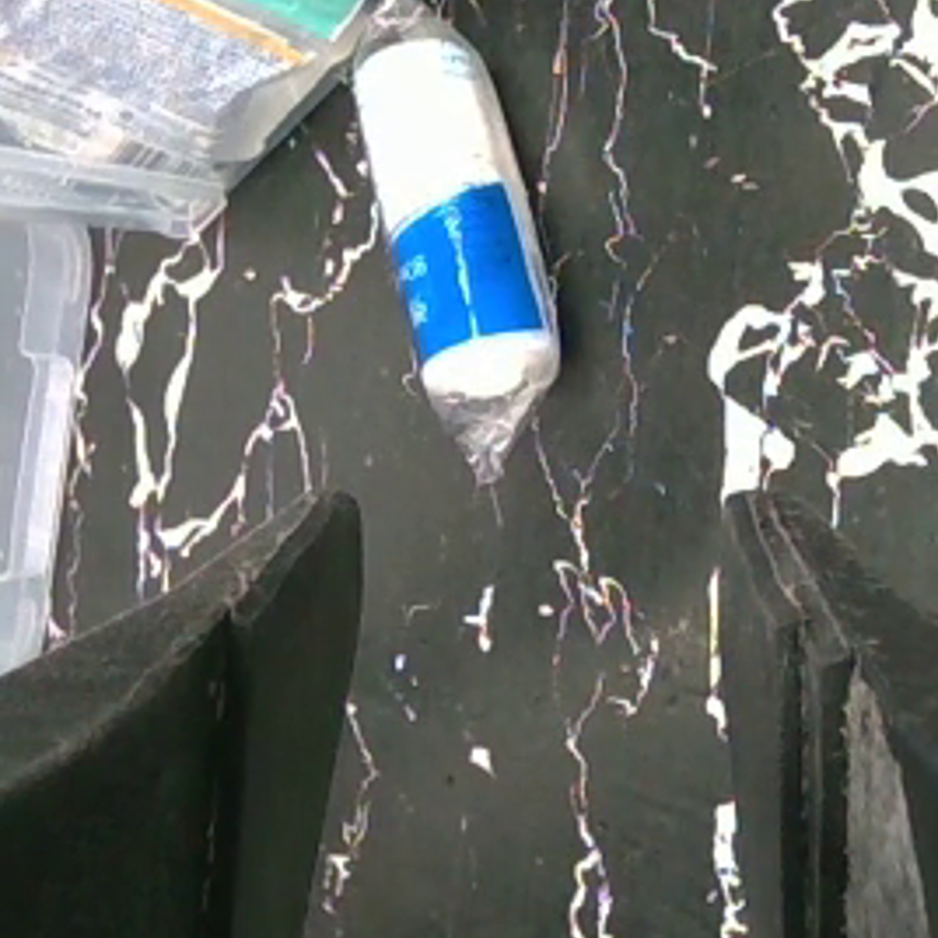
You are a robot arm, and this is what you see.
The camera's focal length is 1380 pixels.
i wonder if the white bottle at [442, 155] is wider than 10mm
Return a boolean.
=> True
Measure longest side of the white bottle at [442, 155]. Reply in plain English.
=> It's 101mm long.
